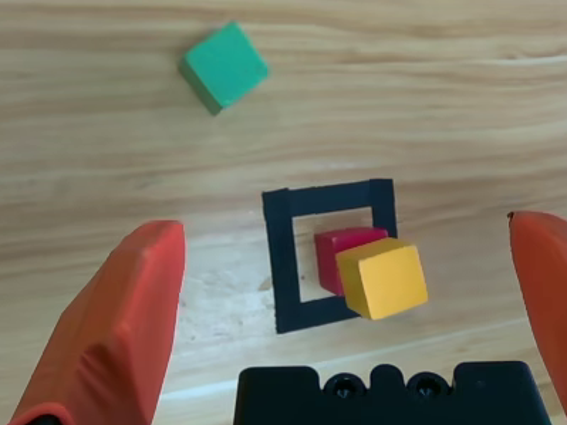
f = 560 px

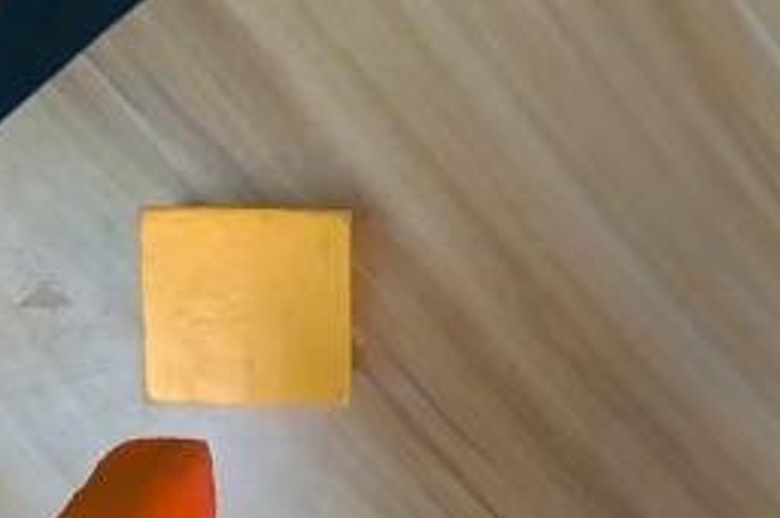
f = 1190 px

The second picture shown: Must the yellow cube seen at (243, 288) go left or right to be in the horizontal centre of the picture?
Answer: right
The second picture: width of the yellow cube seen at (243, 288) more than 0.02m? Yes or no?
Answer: yes
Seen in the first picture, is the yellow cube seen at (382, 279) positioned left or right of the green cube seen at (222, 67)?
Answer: right
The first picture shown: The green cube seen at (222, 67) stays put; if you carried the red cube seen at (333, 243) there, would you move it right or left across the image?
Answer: left
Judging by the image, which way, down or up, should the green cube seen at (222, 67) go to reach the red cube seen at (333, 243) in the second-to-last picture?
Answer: down
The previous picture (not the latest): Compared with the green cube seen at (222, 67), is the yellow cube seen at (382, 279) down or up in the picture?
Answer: down
